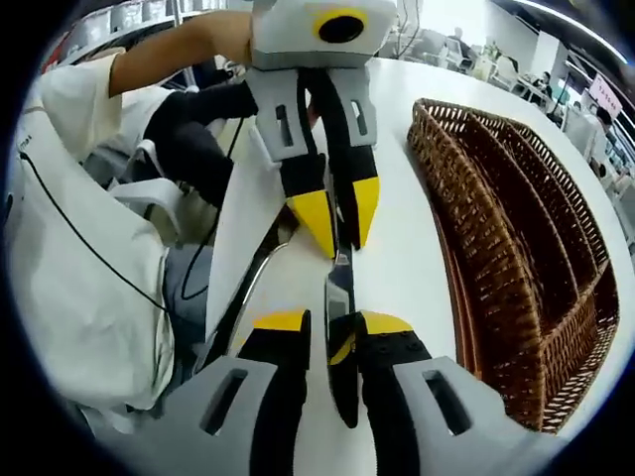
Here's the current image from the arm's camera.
In this picture, how far from the camera is point column 421, row 247, in centimeters? Leave out the unit.
15.0
Can you tell me whether point column 362, row 252 or point column 206, row 66 is closer to the camera?
point column 362, row 252
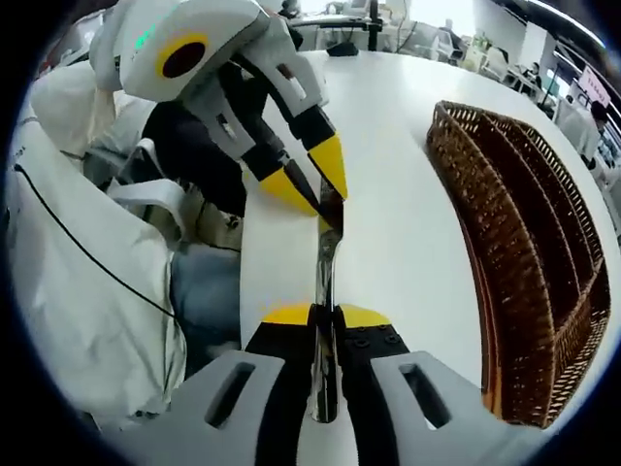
In this picture, how far from the camera is point column 387, row 255, in centimeters? Leave out the unit.
14.4
Can you tell me whether point column 177, row 177 or point column 352, row 266 is closer to the camera?
point column 352, row 266
